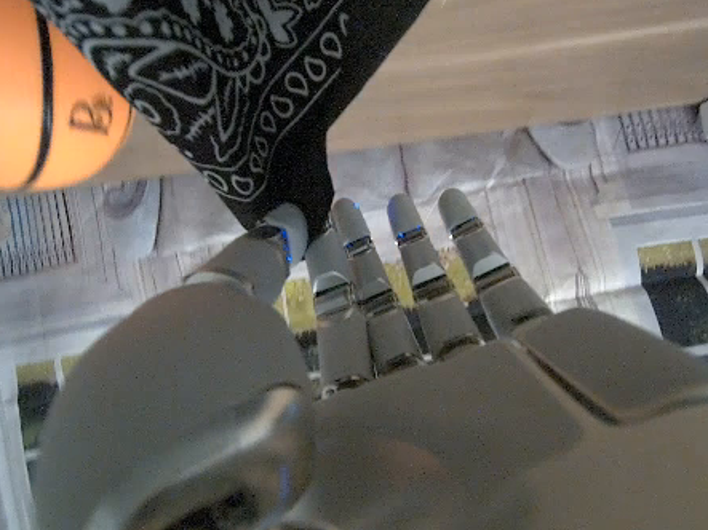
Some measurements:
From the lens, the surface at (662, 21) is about 31.5 cm away.
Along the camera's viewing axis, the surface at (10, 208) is 53.4 cm out.
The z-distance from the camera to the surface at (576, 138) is 49.0 cm.
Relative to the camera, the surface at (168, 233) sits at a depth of 51.8 cm.
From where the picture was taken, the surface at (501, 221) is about 46.6 cm away.
